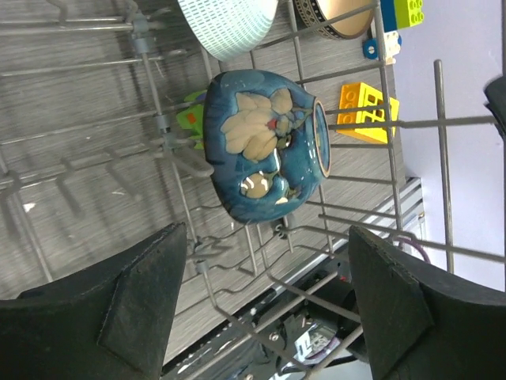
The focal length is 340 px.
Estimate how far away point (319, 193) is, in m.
0.45
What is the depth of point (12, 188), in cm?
24.1
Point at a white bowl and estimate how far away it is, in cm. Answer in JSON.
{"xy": [228, 23], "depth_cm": 22.5}
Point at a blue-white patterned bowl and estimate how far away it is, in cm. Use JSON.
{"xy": [266, 126], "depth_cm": 21.7}
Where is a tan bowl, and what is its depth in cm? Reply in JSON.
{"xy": [340, 31], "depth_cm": 38.2}
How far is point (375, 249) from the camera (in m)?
0.11
